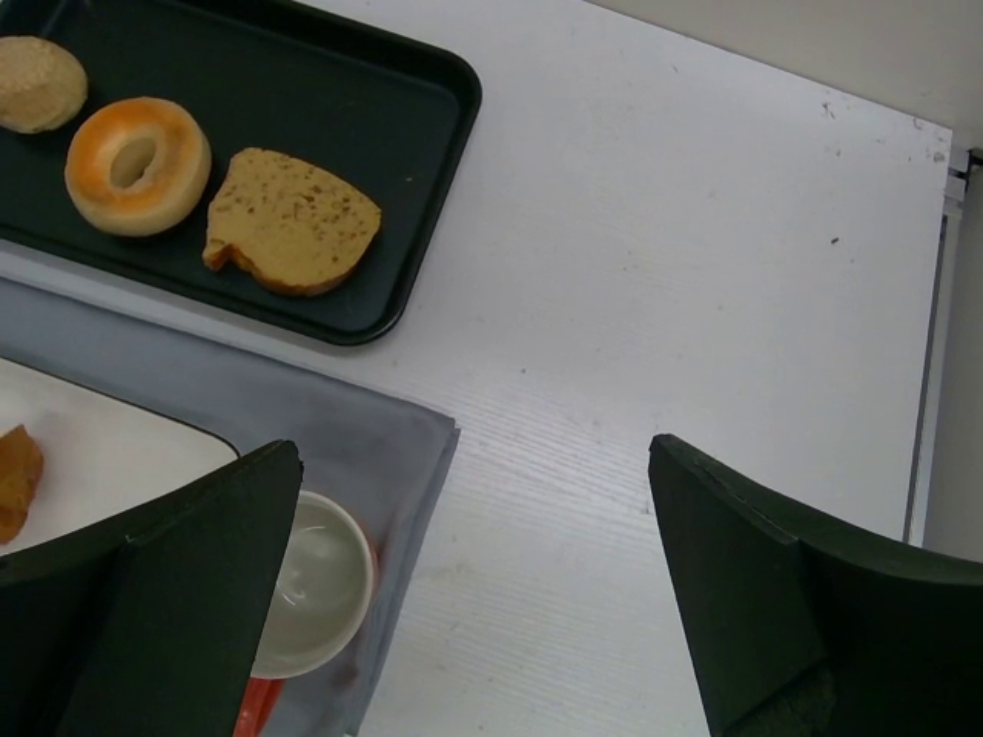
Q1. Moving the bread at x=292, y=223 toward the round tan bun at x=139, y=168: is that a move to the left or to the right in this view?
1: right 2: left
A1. 2

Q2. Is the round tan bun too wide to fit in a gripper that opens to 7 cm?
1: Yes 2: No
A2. 1

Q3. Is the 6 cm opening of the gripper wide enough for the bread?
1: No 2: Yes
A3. 1

